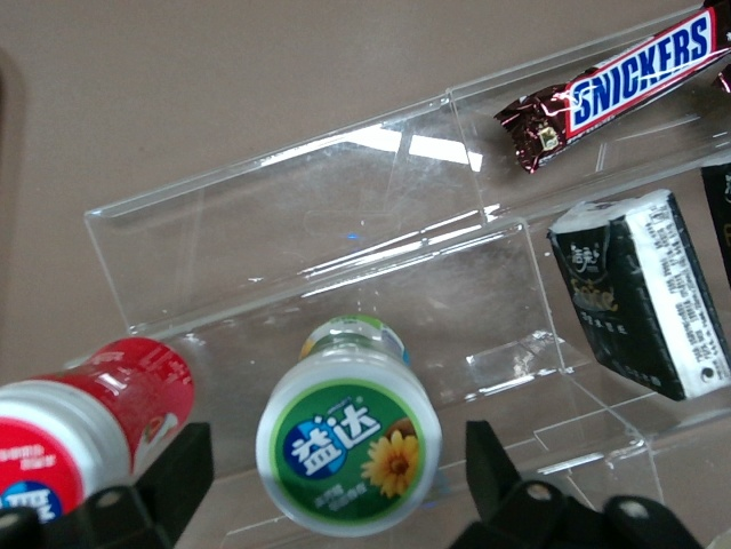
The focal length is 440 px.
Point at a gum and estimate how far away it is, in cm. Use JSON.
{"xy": [348, 454], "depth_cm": 12.7}
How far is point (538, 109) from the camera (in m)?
0.243
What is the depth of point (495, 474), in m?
0.107
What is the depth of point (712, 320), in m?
0.154
